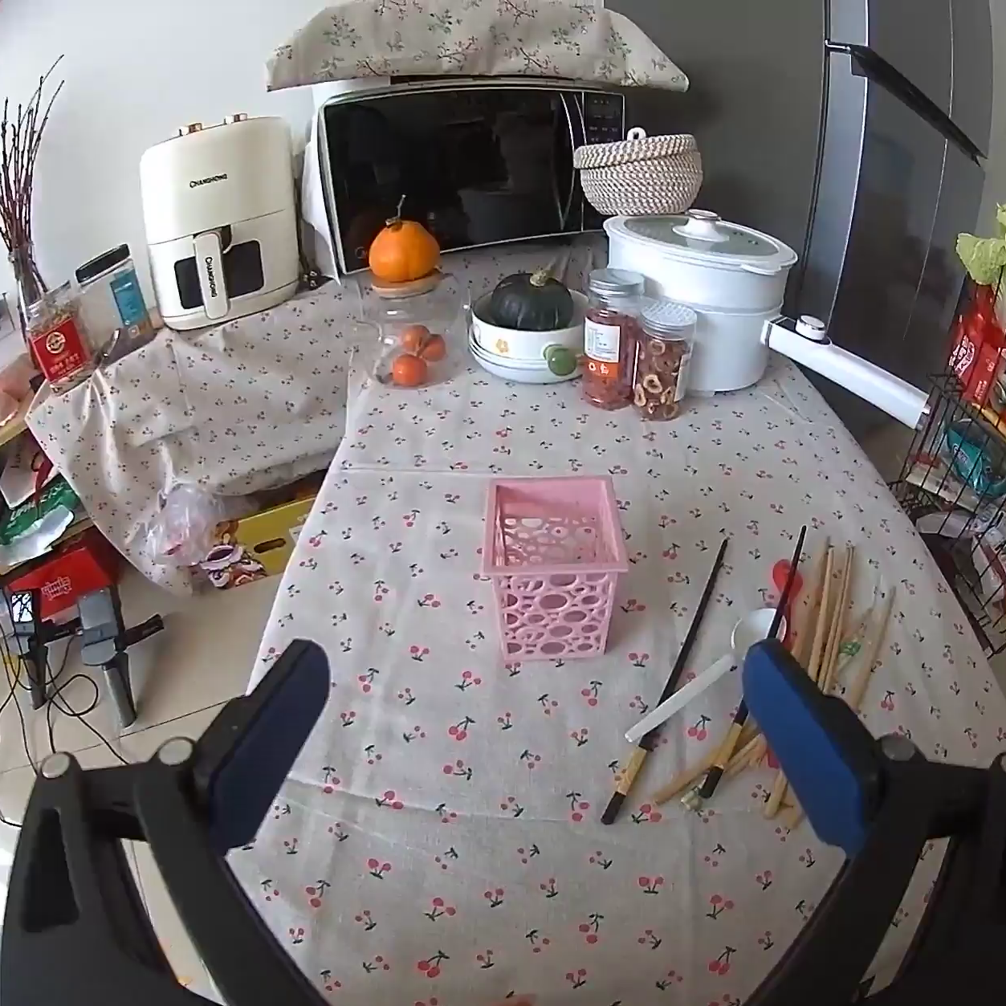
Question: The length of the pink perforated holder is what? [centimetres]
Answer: The length of the pink perforated holder is about 11.7 cm.

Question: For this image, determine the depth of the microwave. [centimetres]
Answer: In camera coordinates, the microwave has a depth of 54.9 cm.

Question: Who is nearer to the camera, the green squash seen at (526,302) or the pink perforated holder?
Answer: Looking at the green squash seen at (526,302) and the pink perforated holder, the camera sits closer to the pink perforated holder.

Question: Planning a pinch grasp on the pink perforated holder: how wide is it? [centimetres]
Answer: To fit around the pink perforated holder, the fingers should spread 7.6 cm.

